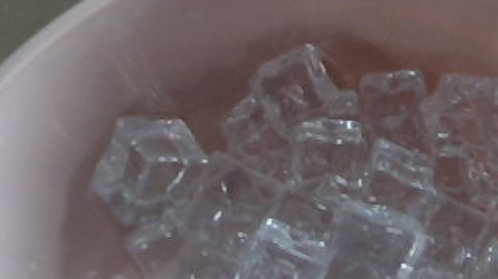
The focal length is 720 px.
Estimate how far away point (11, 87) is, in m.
0.152
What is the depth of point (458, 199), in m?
0.203
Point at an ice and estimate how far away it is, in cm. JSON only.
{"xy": [152, 158], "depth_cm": 20.1}
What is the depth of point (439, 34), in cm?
18.8
